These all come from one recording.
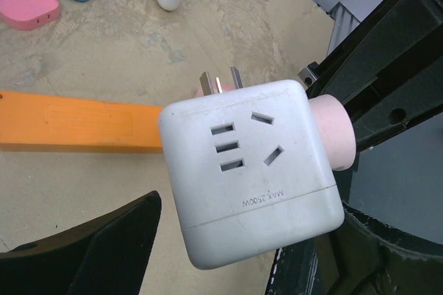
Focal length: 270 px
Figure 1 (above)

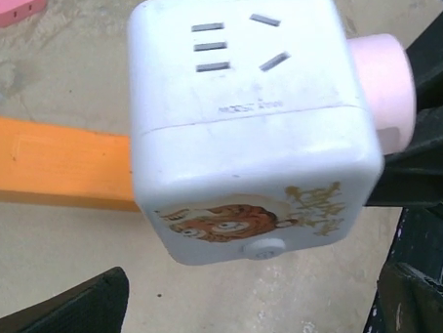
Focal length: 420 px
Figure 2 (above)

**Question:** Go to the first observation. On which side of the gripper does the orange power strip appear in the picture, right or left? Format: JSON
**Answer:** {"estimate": "left"}

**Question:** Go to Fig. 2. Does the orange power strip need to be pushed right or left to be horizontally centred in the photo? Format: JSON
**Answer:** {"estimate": "right"}

